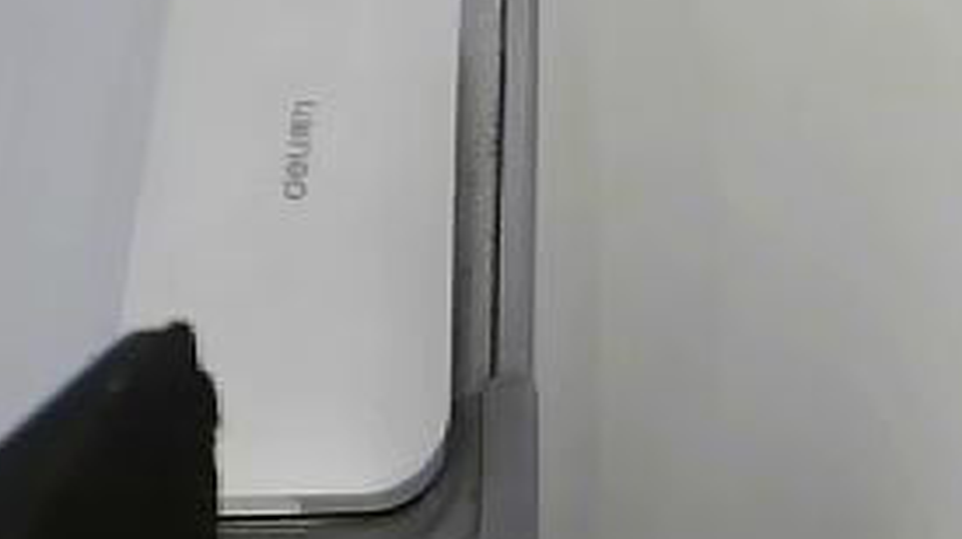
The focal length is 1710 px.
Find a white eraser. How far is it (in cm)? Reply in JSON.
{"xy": [299, 208], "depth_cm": 34.5}
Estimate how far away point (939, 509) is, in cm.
33.6
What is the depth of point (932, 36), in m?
0.402
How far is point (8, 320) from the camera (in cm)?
33.9
